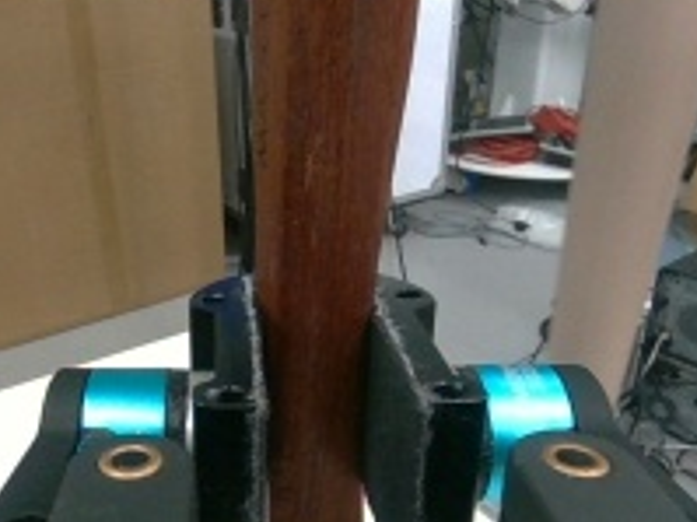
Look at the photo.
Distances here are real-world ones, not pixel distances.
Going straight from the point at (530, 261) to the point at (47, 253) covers 4.9 feet.
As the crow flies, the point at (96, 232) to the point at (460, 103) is 5.6 feet.
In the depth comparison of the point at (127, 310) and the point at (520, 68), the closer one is the point at (127, 310).
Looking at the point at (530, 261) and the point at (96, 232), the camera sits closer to the point at (96, 232).
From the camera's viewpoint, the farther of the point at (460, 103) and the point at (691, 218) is the point at (460, 103).
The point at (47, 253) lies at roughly 6.3 feet from the camera.
